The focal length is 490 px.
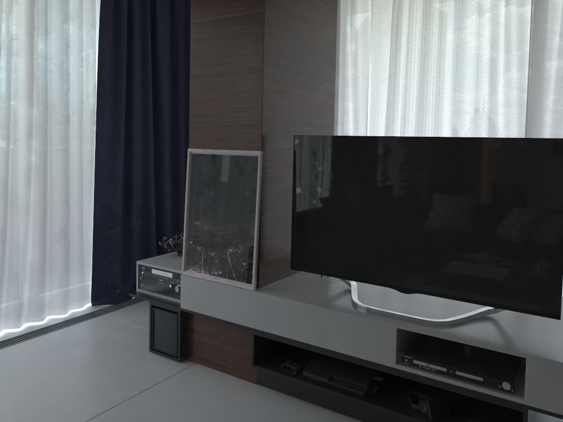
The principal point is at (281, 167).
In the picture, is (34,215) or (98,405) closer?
(98,405)

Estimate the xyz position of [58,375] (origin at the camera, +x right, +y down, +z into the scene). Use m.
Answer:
(-1.17, 1.09, 2.56)

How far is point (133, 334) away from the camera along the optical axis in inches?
122

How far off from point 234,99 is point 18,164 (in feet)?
5.24

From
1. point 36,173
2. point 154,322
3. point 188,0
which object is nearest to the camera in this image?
point 154,322

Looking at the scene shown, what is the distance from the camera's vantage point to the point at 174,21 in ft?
13.6

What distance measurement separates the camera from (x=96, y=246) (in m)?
3.62

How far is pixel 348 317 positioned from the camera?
215cm

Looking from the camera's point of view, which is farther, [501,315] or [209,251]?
[209,251]

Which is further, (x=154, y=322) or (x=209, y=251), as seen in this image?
(x=154, y=322)

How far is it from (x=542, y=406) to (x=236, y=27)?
210cm

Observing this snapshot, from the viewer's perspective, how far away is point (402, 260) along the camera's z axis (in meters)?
2.21

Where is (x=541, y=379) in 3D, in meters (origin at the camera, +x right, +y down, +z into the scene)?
(0.93, 0.76, 1.74)

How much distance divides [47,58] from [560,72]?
3262 mm

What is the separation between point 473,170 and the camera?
203 centimetres

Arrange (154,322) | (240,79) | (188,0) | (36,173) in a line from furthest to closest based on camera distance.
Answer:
(188,0) → (36,173) → (154,322) → (240,79)

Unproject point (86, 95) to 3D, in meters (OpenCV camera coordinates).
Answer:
(-1.41, -0.53, 3.52)

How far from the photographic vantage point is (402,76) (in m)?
3.61

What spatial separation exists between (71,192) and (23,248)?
1.66ft

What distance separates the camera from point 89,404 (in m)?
2.28

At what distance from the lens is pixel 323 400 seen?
2.29m

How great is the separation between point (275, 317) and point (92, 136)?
204cm

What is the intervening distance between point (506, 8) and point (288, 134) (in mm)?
1731
